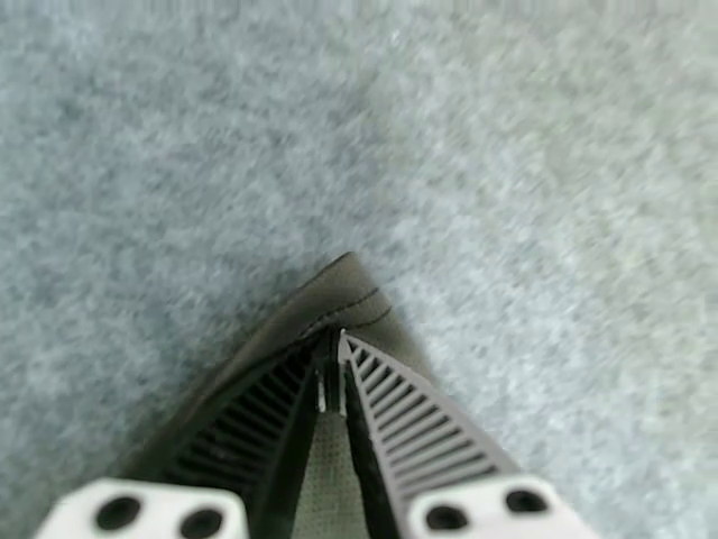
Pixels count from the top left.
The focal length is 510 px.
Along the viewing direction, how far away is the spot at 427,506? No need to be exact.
8 centimeters.
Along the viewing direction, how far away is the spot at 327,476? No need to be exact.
13 centimeters.
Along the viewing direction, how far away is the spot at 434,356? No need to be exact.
15 centimeters.
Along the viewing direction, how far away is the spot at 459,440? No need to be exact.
9 centimeters.
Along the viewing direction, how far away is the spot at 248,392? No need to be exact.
10 centimeters.
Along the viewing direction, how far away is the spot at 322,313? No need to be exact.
13 centimeters.
